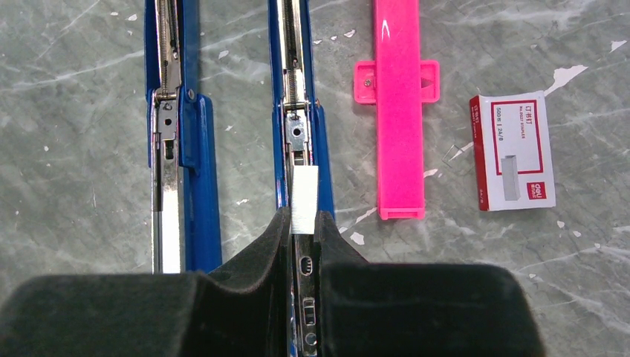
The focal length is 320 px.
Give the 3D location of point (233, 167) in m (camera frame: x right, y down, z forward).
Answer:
(-0.054, -0.006, 0.201)

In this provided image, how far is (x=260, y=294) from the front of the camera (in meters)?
0.062

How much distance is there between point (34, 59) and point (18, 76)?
1.5cm

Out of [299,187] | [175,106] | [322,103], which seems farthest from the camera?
[322,103]

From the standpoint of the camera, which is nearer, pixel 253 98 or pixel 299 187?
pixel 299 187

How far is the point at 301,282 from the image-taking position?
0.499 ft

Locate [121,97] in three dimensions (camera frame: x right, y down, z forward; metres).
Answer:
(-0.130, -0.052, 0.208)

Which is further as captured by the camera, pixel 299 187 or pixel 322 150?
pixel 322 150

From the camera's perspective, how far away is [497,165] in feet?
0.605

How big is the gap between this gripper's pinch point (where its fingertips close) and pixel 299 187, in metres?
0.015

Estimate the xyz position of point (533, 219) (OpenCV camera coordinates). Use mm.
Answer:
(127, 26, 192)

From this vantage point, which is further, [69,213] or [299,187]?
[69,213]

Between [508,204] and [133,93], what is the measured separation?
0.240m

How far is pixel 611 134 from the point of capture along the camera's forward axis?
19.4 centimetres

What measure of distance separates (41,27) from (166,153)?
0.139 m

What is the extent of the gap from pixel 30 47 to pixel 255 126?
0.162 m

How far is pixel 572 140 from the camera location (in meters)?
0.194

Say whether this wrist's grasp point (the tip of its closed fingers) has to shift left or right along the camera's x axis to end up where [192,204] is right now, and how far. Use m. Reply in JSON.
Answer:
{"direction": "left", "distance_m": 0.069}

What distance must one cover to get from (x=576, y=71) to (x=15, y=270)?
1.222 feet

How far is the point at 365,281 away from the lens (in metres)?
0.033

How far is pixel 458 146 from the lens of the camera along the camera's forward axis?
0.646 feet

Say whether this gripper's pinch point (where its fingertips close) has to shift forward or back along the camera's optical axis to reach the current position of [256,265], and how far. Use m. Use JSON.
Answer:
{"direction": "back", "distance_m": 0.066}

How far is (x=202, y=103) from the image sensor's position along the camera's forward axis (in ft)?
0.645

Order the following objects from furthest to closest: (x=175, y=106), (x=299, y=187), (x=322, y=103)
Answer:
(x=322, y=103), (x=175, y=106), (x=299, y=187)

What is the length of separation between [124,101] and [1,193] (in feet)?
0.323

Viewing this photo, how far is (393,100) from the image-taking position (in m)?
0.184

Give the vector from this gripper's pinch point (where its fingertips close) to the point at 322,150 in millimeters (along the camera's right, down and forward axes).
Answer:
(6, -34, 35)
